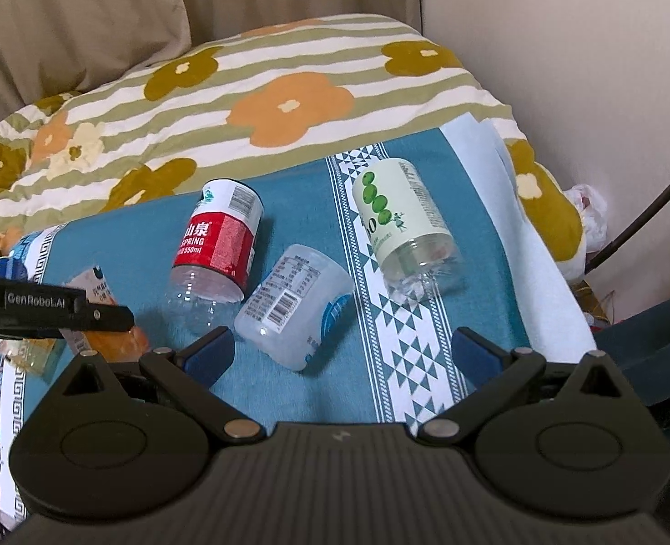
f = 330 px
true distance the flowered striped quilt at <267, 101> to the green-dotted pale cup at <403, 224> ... 0.642 m
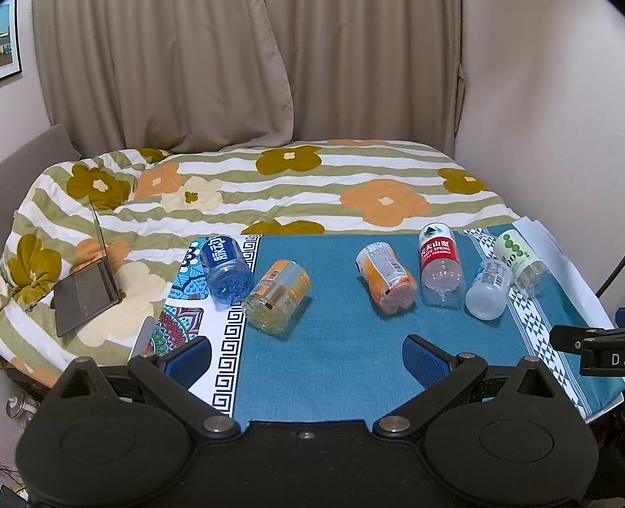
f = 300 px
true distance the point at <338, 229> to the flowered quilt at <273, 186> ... 0.331 m
